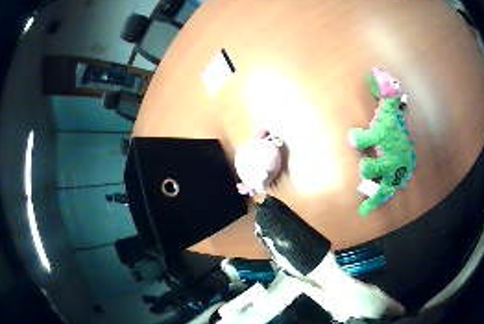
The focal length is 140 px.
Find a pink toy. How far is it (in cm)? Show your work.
Pixel: (257, 160)
Opposite edges: (235, 162), (281, 162)
Size in pixels = 281 - 235 = 46 px
Real size ≈ 11.0 cm
Distance from the camera = focal length · real size / size in pixels = 140 · 11.0 / 46 = 33.5 cm
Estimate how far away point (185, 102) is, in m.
0.631
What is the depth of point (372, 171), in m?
0.204
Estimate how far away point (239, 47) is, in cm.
44.4
